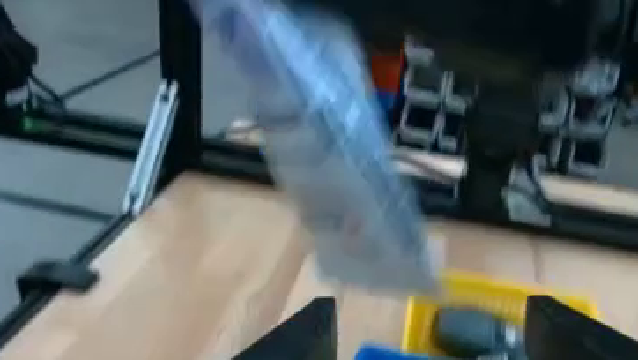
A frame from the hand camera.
Operator: Given the point at (554, 16) and the point at (548, 156), return the one closer to the camera.
Robot: point at (554, 16)
Operator: What is the depth value of the point at (545, 147)? Answer in meters. Digits only.
Robot: 2.20
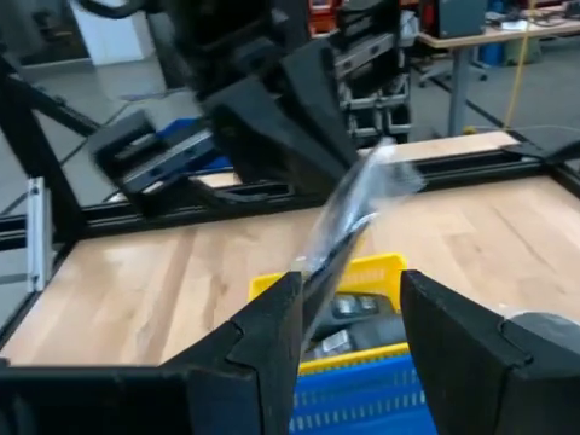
Operator: Given the point at (45, 92) and the point at (444, 332), return the one closer to the camera.
Robot: point at (444, 332)
Operator: What is the depth value of the point at (435, 364)? Answer in meters. Digits only.
Robot: 0.08
